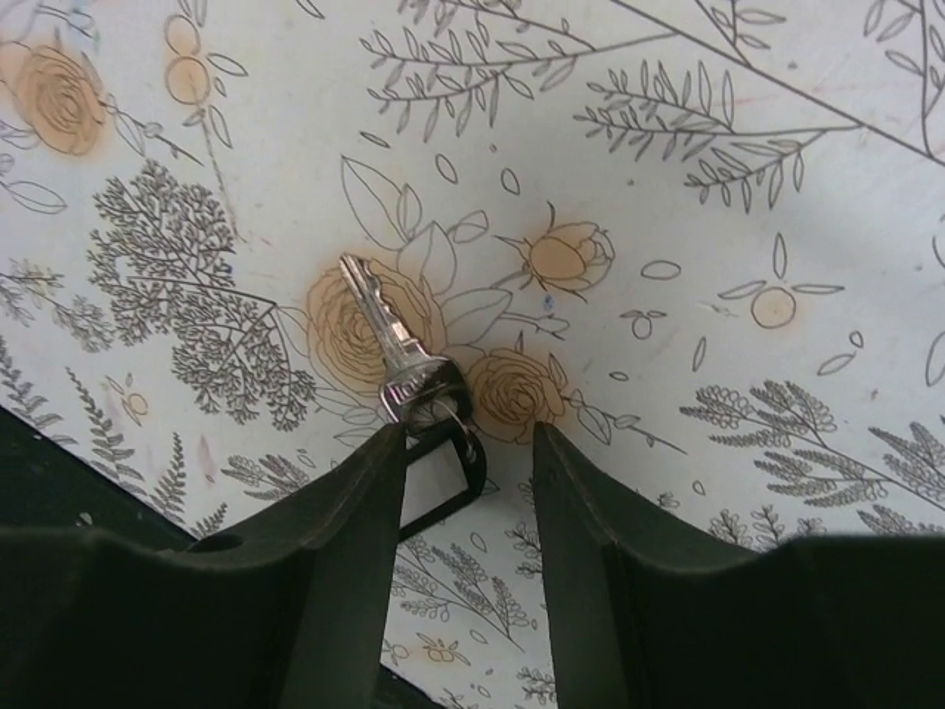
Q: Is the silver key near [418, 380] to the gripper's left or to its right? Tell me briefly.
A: My answer: left.
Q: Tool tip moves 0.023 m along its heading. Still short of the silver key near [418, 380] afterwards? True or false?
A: false
